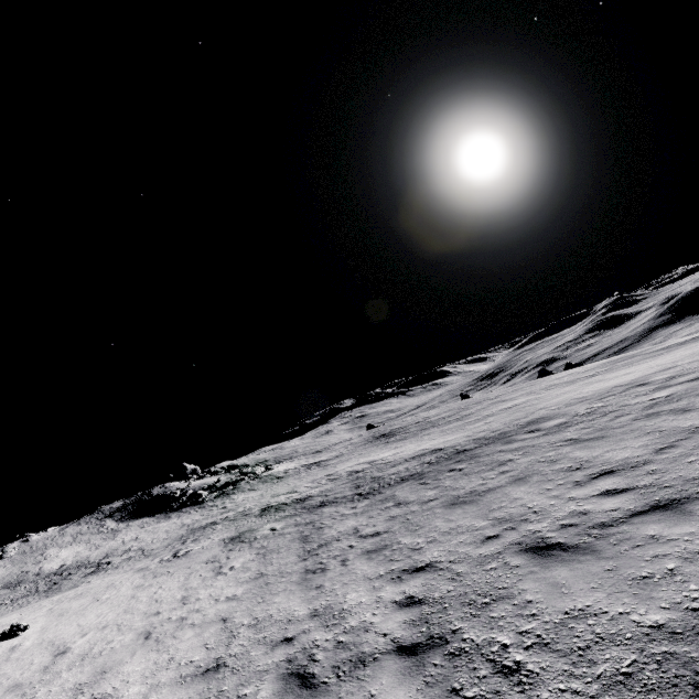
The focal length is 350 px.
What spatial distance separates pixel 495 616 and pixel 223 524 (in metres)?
22.1

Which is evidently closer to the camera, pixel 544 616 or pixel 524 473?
pixel 544 616

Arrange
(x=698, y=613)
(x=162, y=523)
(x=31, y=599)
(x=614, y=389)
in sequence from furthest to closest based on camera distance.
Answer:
1. (x=162, y=523)
2. (x=31, y=599)
3. (x=614, y=389)
4. (x=698, y=613)

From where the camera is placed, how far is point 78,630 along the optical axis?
32.5ft

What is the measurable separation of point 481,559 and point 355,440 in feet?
149

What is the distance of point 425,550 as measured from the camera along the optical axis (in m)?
7.40

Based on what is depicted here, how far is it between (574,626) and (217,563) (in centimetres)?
1261

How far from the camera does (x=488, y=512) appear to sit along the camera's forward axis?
796cm

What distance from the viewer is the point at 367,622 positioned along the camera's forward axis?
5.64 m

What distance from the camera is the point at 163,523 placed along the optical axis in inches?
1321

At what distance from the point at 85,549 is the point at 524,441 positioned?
37.8 metres

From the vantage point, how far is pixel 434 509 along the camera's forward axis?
9.67m

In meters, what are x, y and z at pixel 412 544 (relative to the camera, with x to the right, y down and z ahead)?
(1.45, 4.50, 8.02)

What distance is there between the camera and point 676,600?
3.56 metres

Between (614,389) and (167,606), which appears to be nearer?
(167,606)

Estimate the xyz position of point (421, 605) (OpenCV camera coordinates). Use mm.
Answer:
(1131, 4038, 5474)

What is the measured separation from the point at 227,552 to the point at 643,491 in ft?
45.7

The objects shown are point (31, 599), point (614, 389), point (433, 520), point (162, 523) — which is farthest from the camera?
point (162, 523)

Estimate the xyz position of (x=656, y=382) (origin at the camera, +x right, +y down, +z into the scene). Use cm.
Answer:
(1163, 131, 1333)

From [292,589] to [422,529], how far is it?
3382mm

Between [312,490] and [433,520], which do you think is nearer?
[433,520]

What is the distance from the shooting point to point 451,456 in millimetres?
15797

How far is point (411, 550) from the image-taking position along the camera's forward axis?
7701 millimetres
